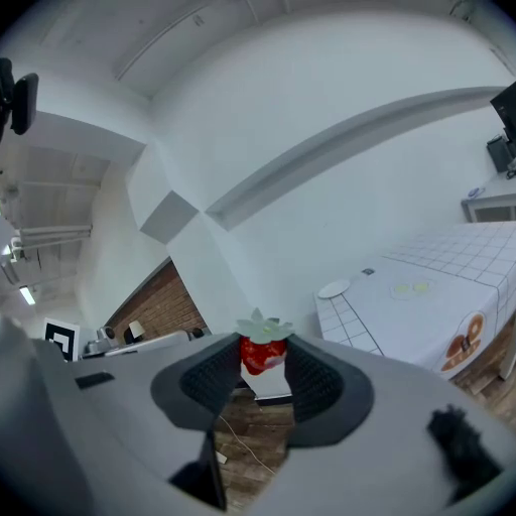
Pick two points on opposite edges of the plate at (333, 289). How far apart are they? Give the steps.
Actual size ≈ 16.1 cm
Opposite edges: (317, 296), (350, 282)
Size in pixels = √((350 - 317)² + (296 - 282)²) = 36 px
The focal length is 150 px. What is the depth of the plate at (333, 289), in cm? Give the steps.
Depth = focal length · actual size / size in pixels = 150 · 16.1 / 36 = 67.1 cm
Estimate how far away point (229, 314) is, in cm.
88.9
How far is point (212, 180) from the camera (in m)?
0.827
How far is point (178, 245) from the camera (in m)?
0.937
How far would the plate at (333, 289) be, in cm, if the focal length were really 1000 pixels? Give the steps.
Depth = focal length · actual size / size in pixels = 1000 · 16.1 / 36 = 447.2 cm
